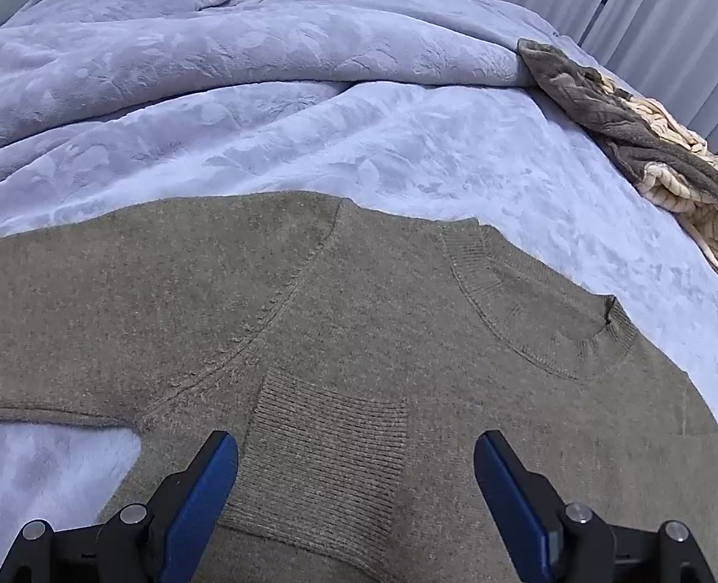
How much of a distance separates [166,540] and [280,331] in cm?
14.0

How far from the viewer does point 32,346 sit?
0.152m

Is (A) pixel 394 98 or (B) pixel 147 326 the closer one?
(B) pixel 147 326

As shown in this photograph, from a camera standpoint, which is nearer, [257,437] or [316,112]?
[257,437]

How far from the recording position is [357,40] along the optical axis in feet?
1.159

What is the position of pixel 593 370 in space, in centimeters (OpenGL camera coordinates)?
(16.9, -5.2, -23.0)

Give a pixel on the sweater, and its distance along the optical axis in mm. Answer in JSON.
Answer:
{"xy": [365, 318], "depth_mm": 211}

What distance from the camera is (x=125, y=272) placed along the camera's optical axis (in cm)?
18.8

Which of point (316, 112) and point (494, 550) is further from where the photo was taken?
point (316, 112)

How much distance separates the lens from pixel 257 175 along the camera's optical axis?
26.8 centimetres

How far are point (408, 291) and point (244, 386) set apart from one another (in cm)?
11.2

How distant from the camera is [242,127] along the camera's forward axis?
12.06 inches

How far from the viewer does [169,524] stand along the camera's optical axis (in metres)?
0.062

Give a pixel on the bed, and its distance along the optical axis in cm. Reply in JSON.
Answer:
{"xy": [426, 121], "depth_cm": 34.9}

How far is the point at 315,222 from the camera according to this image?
0.241 m

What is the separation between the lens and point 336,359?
0.194 m

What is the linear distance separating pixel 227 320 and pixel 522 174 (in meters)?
0.298

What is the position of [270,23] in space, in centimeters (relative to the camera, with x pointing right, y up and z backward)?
(-8.9, 28.3, -31.3)

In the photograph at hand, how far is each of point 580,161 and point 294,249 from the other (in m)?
0.401
